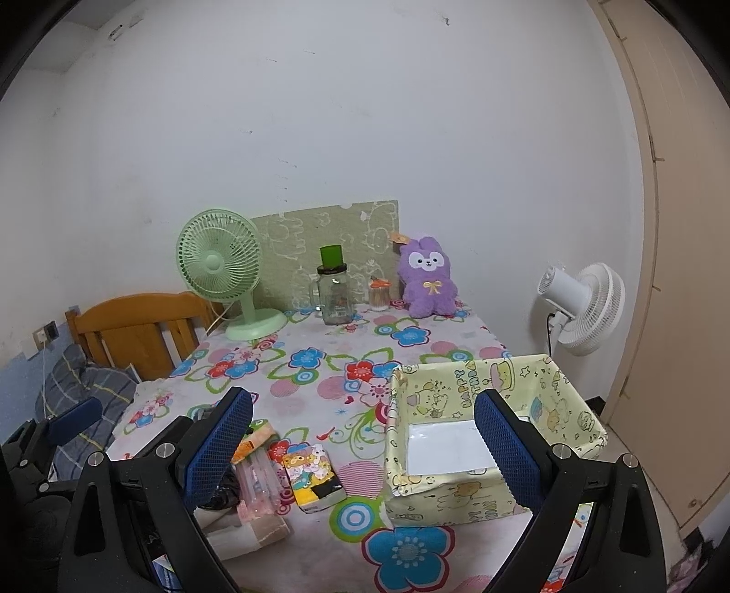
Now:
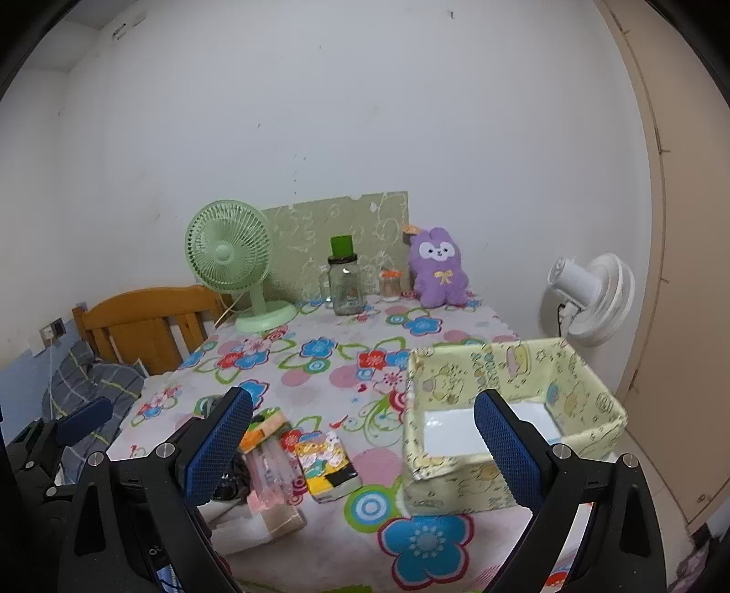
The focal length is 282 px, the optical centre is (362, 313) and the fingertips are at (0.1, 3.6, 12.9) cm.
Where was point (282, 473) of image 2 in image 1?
[269, 485]
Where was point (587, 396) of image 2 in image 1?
[569, 414]
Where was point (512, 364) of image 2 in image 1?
[495, 380]
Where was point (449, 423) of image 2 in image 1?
[433, 437]
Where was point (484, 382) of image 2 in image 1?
[468, 398]
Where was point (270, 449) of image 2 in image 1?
[259, 461]
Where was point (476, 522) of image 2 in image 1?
[457, 534]
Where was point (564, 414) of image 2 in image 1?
[547, 429]
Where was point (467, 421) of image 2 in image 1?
[450, 434]
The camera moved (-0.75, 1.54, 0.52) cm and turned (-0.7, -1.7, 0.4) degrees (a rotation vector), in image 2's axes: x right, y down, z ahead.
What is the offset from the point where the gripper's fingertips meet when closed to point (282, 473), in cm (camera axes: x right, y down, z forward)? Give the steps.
Same point in image 1: (269, 485)
Lens distortion: too large to triangulate
Estimated depth ≈ 23.4 cm
Right of the camera ≈ -7.9 cm
Down from the camera ≈ 15.7 cm
Offset = (right, down, depth) - fingertips = (-7.9, 15.7, 23.4) - (0.1, 3.6, 12.9) = (-8.0, 12.1, 10.5) cm
Between the fingers? no
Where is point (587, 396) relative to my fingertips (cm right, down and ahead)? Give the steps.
Same point in image 1: (569, 414)
Lens distortion: too large to triangulate
Estimated depth ≈ 20.4 cm
Right of the camera ≈ 22.3 cm
Down from the camera ≈ 8.3 cm
Offset = (right, down, depth) - fingertips = (22.3, 8.3, 20.4) - (0.1, 3.6, 12.9) = (22.2, 4.7, 7.5) cm
Between the fingers? no
